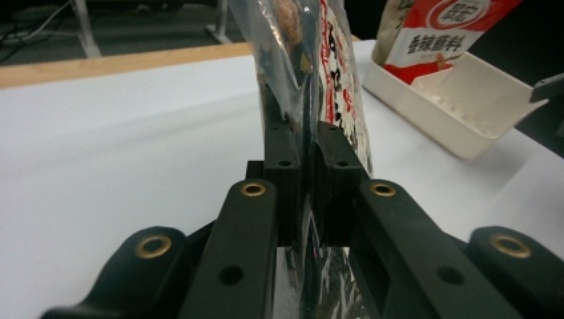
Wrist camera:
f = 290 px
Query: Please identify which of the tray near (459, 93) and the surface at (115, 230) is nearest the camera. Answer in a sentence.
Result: The surface at (115, 230) sits closer.
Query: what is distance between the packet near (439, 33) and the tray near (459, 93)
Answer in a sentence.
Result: I'd say 12.8 cm.
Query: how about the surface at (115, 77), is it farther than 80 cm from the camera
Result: No
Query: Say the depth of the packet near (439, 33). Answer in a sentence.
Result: That's 42.9 cm.
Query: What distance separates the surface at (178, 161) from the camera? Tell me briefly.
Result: Around 29.5 cm.
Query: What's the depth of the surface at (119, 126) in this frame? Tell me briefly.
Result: About 30.8 cm from the camera.
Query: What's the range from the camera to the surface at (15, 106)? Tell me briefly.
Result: Looks like 29.3 cm.
